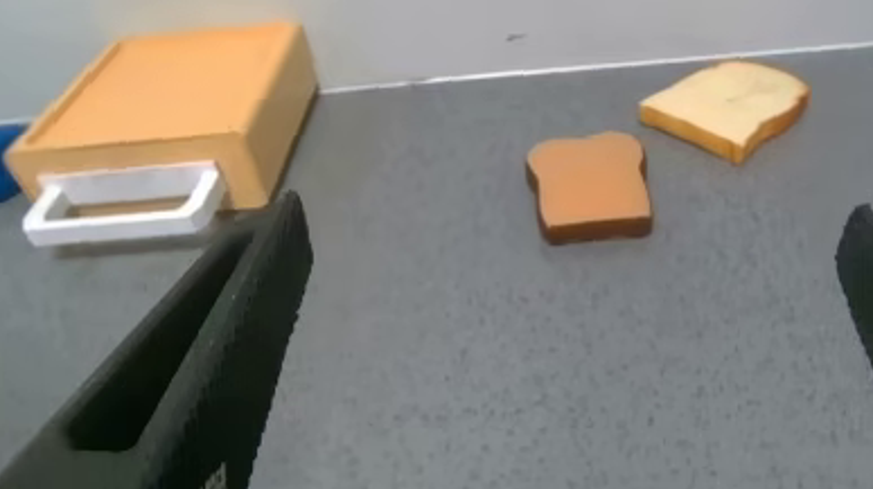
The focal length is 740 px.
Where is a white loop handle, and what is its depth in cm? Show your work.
Position in the image: (190, 181)
Edges: (31, 211), (222, 196)
Size in the image = √((222 - 31)² + (211 - 196)²) = 192 px
Actual size ≈ 15.2 cm
Depth = focal length × actual size / size in the image = 740 × 15.2 / 192 = 58.6 cm
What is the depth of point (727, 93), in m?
0.66
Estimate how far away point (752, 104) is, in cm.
63.8
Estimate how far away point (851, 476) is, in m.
0.39
